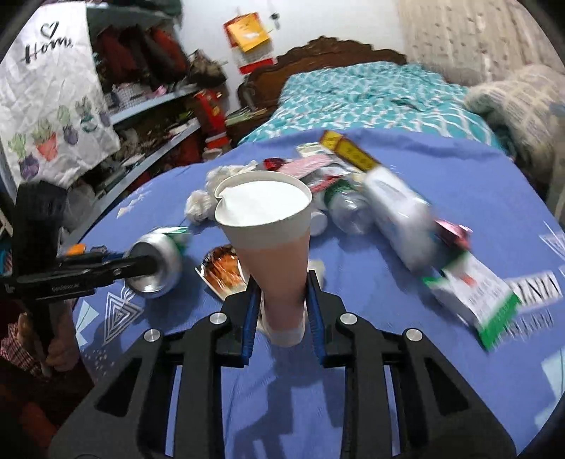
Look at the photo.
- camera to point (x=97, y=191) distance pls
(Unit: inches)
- ~32.0 in
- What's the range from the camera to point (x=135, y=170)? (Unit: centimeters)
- ~105.1 cm
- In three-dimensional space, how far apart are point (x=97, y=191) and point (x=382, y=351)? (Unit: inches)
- ~49.4 in
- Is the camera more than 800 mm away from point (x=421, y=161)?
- no
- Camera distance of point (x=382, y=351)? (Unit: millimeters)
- ~63 mm
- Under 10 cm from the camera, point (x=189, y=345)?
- yes
